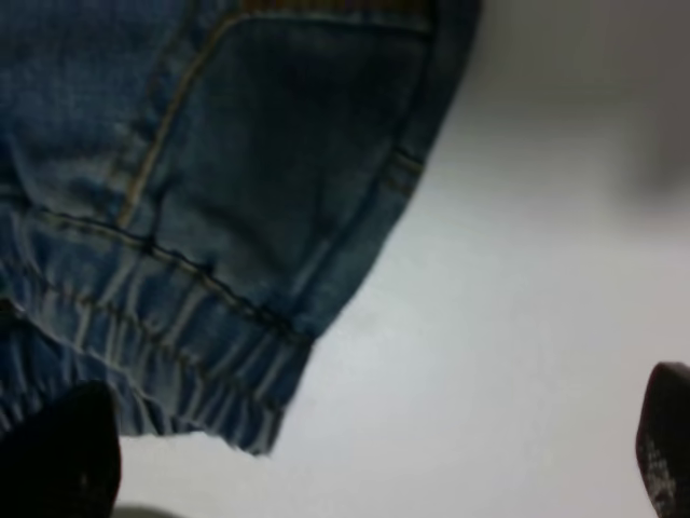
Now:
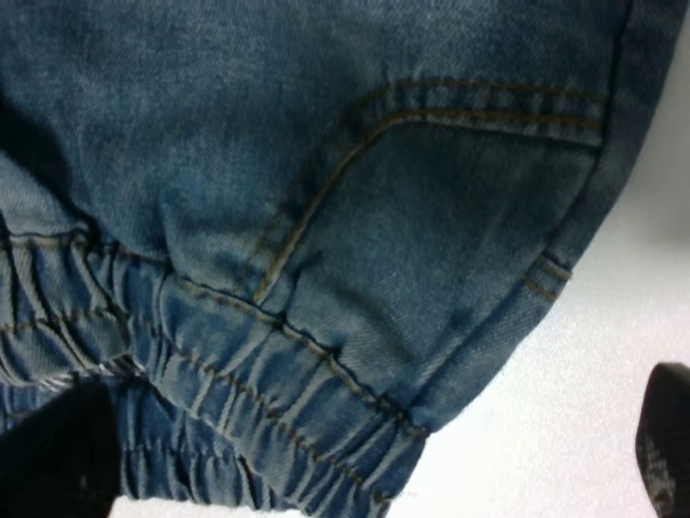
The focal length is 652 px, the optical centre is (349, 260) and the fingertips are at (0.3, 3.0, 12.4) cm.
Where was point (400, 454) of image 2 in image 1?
[286, 362]
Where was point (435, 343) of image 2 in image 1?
[304, 250]
